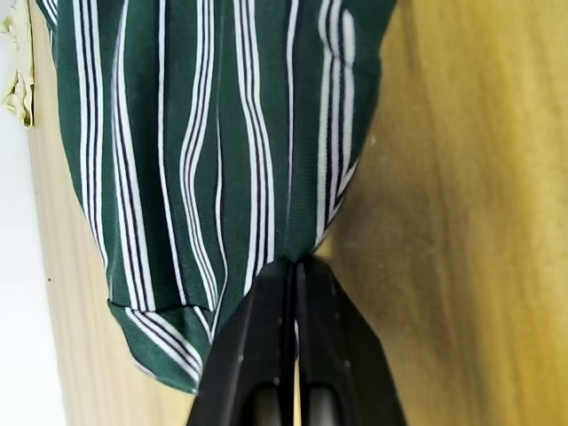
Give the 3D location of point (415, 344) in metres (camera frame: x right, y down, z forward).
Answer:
(0.042, 0.038, 0.089)

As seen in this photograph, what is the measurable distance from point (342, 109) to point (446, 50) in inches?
1.36

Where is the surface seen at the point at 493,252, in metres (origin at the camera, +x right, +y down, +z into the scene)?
(0.058, 0.006, 0.076)

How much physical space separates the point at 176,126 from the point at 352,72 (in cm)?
9.6

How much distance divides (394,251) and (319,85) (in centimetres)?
5.8

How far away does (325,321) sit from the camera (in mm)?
62

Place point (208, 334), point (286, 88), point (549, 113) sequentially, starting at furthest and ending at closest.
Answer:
point (208, 334) > point (286, 88) > point (549, 113)

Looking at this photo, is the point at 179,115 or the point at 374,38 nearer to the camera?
the point at 374,38

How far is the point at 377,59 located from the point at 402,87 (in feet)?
0.04

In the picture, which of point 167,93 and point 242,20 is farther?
point 167,93

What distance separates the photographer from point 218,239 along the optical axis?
0.12 metres

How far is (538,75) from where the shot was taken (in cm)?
6.7

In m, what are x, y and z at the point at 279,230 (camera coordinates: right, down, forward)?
(-0.003, 0.000, 0.095)

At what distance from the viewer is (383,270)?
94 millimetres

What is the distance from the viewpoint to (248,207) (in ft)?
0.34

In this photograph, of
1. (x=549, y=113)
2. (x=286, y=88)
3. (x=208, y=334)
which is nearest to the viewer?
(x=549, y=113)

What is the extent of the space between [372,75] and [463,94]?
0.03 m

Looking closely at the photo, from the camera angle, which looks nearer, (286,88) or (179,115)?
(286,88)

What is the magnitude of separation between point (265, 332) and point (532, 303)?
0.07 meters

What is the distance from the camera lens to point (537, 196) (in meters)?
0.07

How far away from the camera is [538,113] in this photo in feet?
0.22

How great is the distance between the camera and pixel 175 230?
0.14 meters

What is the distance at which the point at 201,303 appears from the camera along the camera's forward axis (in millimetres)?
133
